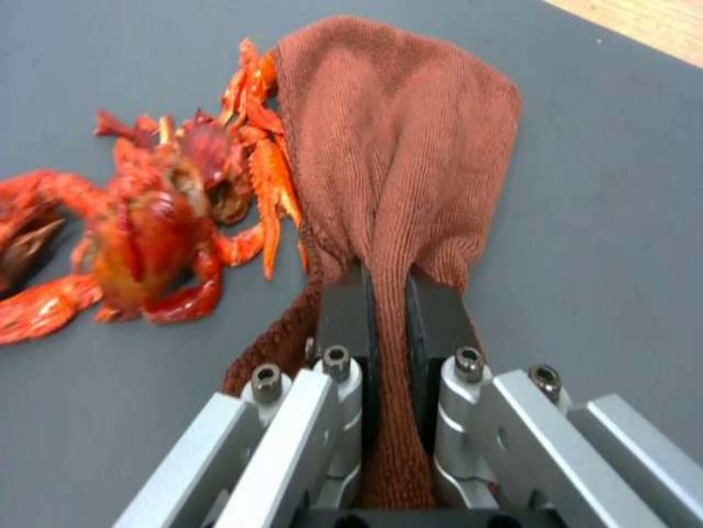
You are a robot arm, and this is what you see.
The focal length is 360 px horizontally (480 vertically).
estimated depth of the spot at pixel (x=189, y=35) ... 8.8in
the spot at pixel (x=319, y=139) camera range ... 5.7in
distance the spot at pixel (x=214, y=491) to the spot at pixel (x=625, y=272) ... 6.5in
